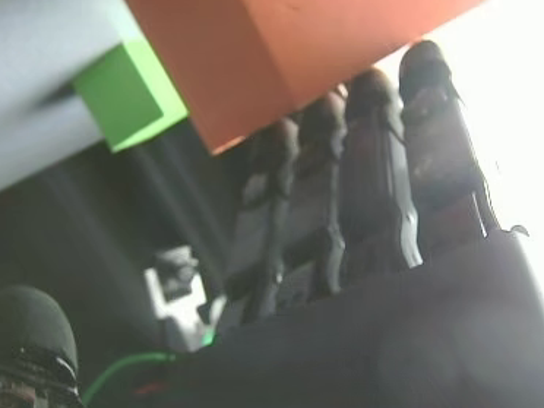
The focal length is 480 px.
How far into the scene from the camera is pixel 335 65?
0.16 meters

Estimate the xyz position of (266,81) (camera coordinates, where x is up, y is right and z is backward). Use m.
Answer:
(0.041, -0.002, -0.164)

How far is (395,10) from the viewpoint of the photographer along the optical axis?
0.17 metres

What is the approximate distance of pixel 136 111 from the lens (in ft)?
1.24

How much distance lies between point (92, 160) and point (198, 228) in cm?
20.2

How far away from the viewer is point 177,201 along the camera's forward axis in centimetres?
82.1

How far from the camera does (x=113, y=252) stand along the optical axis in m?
0.79

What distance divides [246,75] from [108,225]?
675 millimetres

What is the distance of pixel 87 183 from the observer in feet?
2.56

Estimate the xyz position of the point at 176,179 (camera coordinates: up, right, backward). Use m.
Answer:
(0.042, -0.162, -0.821)

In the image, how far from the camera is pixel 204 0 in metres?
0.17

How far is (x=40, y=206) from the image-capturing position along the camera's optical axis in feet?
2.49

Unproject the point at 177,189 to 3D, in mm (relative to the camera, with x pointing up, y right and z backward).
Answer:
(24, -160, -821)

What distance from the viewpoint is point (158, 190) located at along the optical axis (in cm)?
81.3
